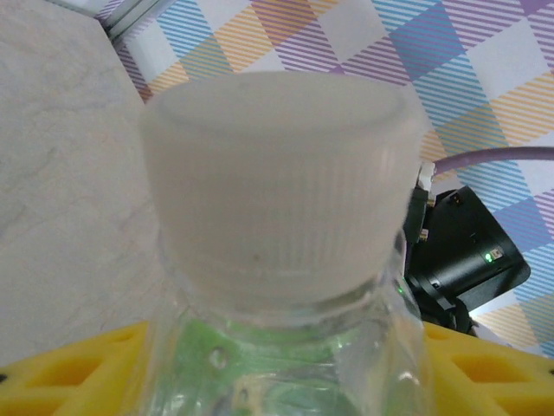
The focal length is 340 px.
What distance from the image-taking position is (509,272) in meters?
0.207

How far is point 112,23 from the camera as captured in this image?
2.137ft

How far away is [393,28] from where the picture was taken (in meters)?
0.555

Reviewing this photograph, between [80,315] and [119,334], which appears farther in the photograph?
[80,315]

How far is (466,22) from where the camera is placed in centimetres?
52.2

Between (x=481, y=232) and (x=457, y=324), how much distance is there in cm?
7.0

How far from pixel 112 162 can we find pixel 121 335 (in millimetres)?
469

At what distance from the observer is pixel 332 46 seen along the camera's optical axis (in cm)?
58.9

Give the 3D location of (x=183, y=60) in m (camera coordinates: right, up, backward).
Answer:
(-0.174, 0.294, -0.667)

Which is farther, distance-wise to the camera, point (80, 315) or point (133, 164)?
point (133, 164)

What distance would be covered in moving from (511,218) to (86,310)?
614mm

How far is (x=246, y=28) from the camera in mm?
621

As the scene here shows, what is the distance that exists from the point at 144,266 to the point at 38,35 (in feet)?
1.171

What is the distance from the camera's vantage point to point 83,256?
388 millimetres

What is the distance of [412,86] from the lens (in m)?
0.568

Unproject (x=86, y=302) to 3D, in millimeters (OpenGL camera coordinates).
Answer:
(-202, -101, -368)

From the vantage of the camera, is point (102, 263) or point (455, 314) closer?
point (455, 314)

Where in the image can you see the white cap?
(277, 199)
